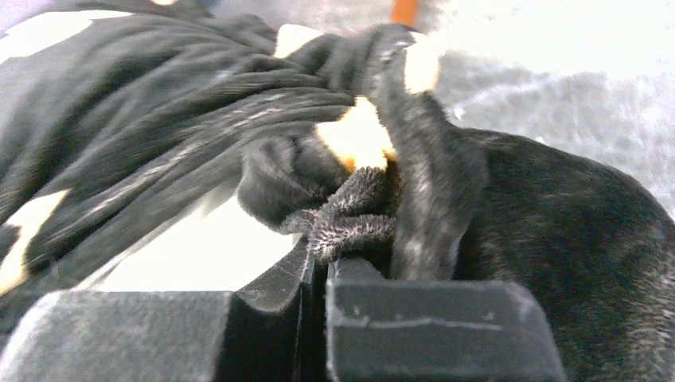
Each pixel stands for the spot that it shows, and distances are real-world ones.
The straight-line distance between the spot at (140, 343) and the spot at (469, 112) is 14 inches.
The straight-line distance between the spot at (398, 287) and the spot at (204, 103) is 8 inches.
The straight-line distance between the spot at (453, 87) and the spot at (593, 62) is 5 inches.
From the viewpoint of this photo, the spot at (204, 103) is 8 inches away.
